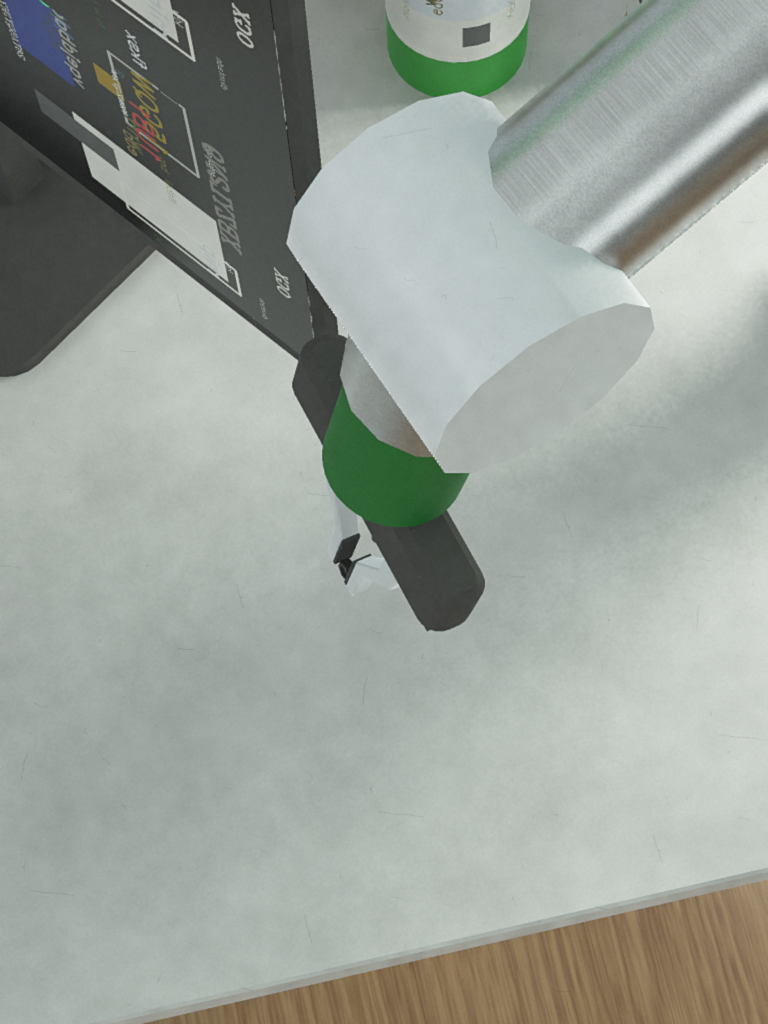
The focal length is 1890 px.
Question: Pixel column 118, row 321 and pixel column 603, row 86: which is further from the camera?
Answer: Pixel column 118, row 321

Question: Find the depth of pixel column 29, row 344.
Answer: Roughly 43.6 inches

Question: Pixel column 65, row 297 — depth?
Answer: Roughly 44.0 inches

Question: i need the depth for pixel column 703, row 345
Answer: Roughly 43.6 inches

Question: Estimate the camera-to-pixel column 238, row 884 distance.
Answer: Roughly 39.2 inches

